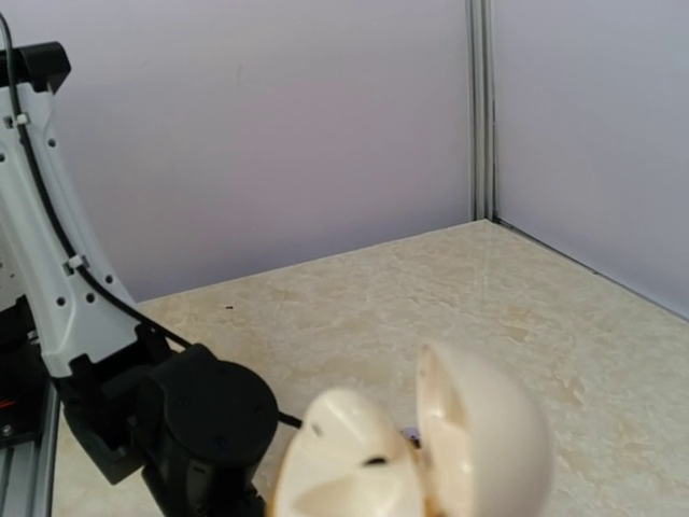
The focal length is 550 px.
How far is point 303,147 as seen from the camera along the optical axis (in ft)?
2.778

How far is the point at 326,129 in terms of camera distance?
85.2 cm

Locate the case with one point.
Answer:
(415, 452)

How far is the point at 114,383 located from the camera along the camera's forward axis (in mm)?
310

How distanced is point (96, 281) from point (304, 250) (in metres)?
0.602

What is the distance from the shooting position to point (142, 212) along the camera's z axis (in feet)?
2.576

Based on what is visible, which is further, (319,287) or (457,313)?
(319,287)

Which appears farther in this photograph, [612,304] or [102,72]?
[102,72]

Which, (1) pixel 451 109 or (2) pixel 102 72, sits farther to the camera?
(1) pixel 451 109

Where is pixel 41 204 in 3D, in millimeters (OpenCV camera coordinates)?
(-177, -33, 303)

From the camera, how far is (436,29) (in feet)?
2.836

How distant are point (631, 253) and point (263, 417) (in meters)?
0.635

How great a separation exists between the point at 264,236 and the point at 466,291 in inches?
13.21

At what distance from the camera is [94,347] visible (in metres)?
0.309

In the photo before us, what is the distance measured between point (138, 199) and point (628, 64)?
0.700 metres

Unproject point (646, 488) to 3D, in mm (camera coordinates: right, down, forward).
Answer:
(246, 183, 386)

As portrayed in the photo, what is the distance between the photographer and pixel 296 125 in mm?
830

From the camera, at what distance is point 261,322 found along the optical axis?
0.696m
